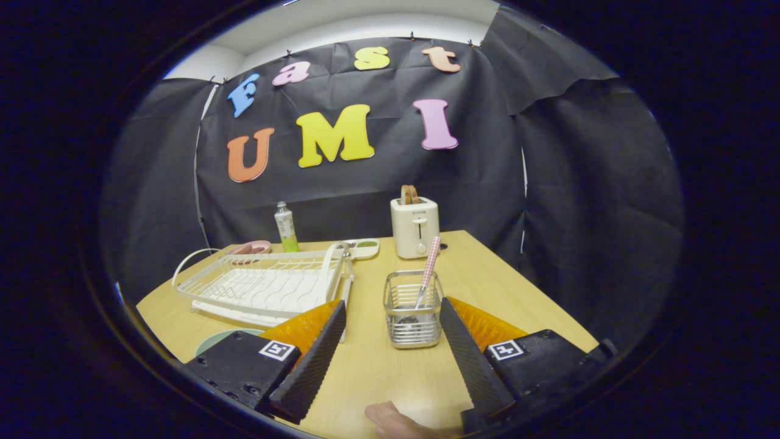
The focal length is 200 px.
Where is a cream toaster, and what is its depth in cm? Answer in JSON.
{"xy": [414, 227], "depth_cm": 50.7}
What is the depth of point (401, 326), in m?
0.23
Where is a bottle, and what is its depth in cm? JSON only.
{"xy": [286, 227], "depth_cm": 57.1}
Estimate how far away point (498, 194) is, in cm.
79.6
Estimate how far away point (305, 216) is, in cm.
80.1
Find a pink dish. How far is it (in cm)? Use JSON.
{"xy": [251, 247], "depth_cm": 65.3}
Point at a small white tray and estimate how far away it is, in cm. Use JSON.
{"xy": [365, 247], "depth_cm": 62.3}
